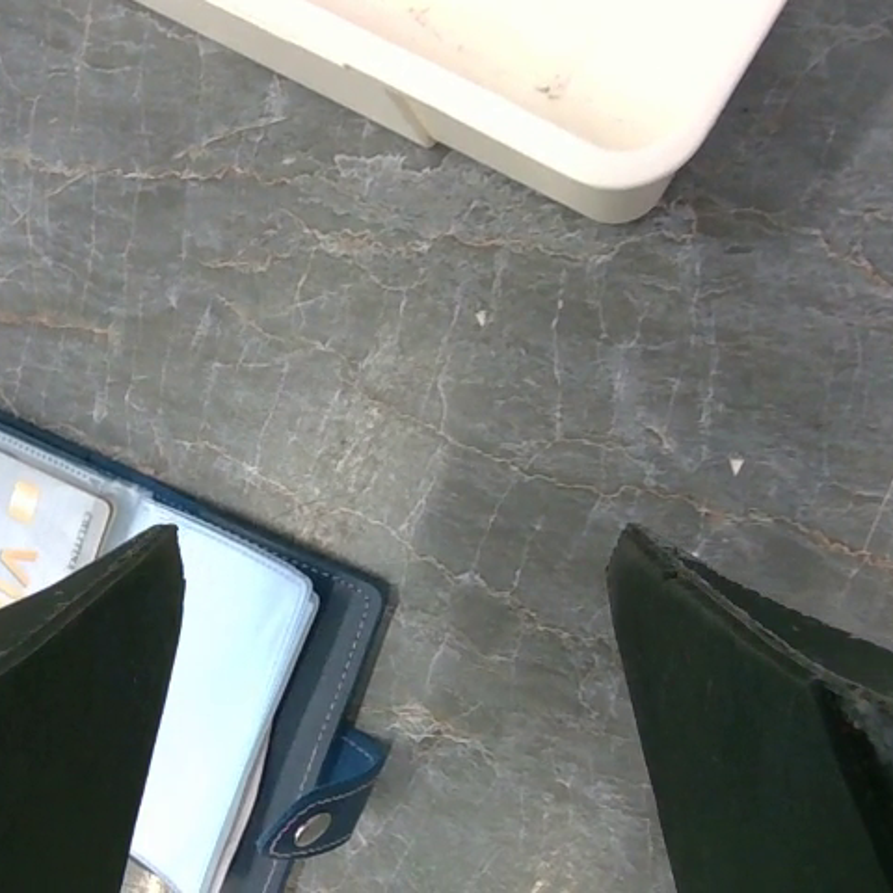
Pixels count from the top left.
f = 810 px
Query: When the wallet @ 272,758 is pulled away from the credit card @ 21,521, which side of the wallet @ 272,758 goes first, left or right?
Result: right
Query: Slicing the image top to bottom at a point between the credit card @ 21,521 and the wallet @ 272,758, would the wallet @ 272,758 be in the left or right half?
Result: right
